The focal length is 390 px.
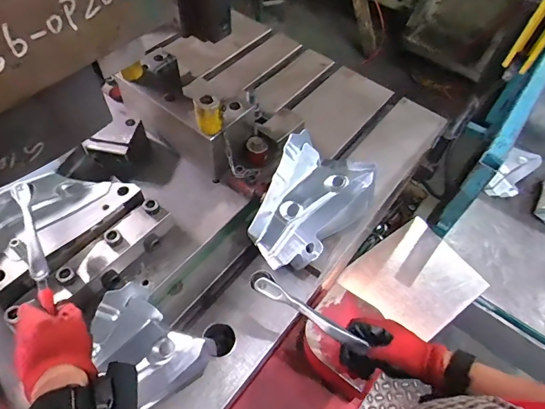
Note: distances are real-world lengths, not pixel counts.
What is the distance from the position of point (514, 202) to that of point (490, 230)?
0.441ft

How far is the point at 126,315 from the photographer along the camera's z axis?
1.757 ft

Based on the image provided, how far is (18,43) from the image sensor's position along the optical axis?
29.5 centimetres

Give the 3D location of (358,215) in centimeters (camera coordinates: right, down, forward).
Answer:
(15.0, 2.0, 67.6)

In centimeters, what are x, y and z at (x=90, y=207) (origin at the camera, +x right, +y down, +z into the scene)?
(-27.9, 0.5, 59.7)

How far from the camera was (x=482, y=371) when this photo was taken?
45.6 centimetres

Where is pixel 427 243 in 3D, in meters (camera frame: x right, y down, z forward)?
(0.376, 0.095, 0.944)

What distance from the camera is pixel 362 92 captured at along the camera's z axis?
3.025 ft

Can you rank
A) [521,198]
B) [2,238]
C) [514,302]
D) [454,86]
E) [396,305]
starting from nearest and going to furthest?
[2,238]
[396,305]
[514,302]
[521,198]
[454,86]

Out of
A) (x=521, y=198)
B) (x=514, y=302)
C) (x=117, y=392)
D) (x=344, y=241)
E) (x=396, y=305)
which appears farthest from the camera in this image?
(x=521, y=198)

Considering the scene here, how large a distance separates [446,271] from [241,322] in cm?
51.1

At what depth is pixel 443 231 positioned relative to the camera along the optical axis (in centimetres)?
94.7

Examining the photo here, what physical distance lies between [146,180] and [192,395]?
0.36 m

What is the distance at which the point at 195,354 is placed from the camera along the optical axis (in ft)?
1.65

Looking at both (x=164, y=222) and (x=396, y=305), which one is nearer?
(x=164, y=222)

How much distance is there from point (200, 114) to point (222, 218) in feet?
0.57

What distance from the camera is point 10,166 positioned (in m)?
0.40

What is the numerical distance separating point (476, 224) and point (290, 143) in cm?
82.1

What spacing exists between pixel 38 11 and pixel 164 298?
431mm

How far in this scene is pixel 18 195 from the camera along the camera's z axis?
52.5 cm

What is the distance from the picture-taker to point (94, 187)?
2.023ft

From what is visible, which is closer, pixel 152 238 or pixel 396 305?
pixel 152 238

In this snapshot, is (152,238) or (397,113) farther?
(397,113)
